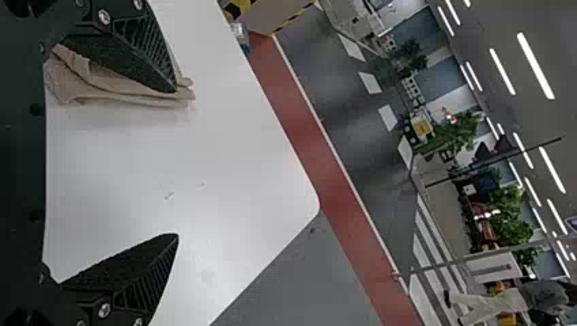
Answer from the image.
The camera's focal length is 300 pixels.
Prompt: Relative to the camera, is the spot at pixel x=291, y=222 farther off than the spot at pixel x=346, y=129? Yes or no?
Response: no

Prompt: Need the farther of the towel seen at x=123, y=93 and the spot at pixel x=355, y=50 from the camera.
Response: the spot at pixel x=355, y=50

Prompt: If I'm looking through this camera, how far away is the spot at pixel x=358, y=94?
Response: around 5.60 m

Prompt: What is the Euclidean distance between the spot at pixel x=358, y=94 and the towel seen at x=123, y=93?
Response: around 5.60 m

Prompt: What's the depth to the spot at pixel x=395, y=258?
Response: around 3.40 m

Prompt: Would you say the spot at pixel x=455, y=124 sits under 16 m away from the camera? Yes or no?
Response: yes

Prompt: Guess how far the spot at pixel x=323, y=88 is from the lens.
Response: around 3.92 m

